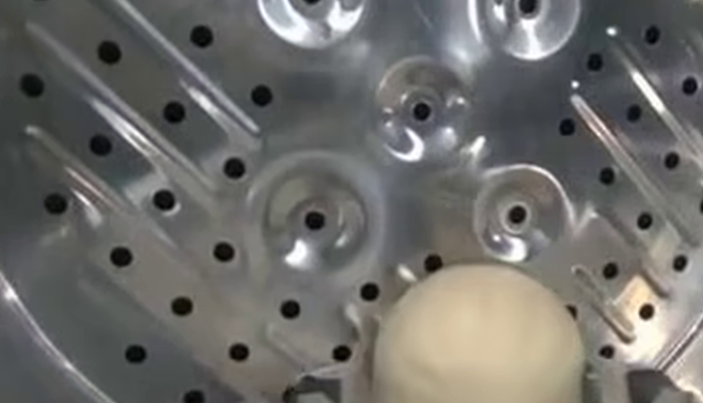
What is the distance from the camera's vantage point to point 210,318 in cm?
23.0

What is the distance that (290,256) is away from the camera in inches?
9.04

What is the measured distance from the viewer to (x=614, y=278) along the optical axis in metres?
0.242

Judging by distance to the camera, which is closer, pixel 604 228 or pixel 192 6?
pixel 192 6

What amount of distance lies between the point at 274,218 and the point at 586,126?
0.372ft

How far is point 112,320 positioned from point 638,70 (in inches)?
7.75

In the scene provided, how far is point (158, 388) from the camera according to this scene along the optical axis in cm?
22.9

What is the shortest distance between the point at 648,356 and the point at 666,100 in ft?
0.326

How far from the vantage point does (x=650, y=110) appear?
9.03 inches

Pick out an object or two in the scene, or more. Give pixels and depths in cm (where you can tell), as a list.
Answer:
- baozi (476, 348)
- perforated tray (406, 88): 22.3 cm

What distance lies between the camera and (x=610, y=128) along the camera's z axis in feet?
0.753

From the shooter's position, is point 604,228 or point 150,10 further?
point 604,228

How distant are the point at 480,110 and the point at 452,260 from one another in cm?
5.4

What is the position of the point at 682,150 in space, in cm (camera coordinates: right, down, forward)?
(12.3, -1.9, 23.3)

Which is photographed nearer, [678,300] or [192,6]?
[192,6]

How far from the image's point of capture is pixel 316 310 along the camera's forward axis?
0.766ft

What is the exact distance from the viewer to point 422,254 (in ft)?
0.766

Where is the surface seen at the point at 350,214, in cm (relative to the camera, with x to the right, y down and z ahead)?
(0.0, 0.5, 23.0)
